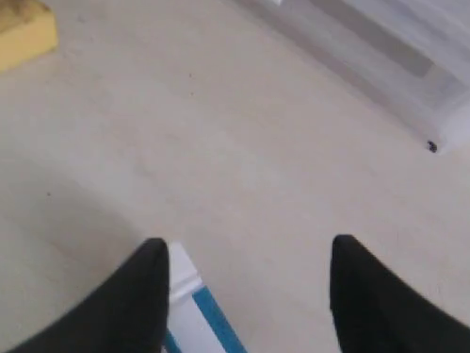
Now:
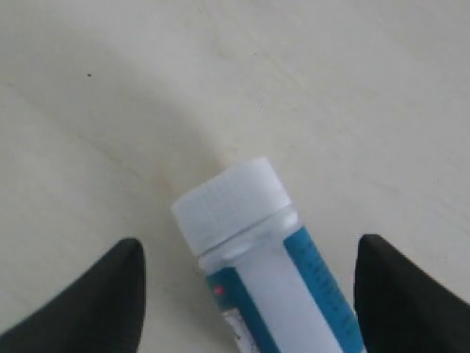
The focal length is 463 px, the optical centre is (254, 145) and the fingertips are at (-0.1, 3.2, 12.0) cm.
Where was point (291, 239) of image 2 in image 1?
[197, 294]
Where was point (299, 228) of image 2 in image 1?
[202, 287]
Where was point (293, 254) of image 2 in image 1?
[199, 304]
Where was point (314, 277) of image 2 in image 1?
[213, 317]
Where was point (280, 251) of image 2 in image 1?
[190, 302]
